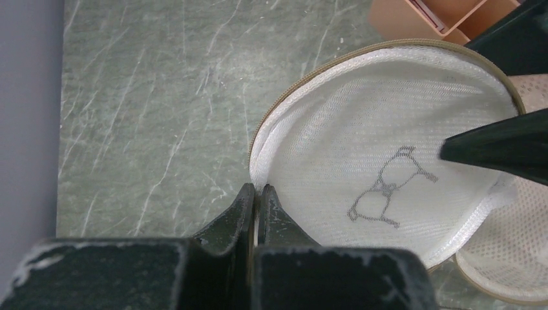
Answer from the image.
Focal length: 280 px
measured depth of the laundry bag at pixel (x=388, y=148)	15.0 cm
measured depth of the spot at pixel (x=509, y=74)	15.7 cm
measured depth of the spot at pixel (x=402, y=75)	12.4 cm
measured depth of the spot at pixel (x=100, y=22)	40.1 cm
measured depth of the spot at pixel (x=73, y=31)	40.7 cm
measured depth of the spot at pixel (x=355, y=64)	11.5 cm
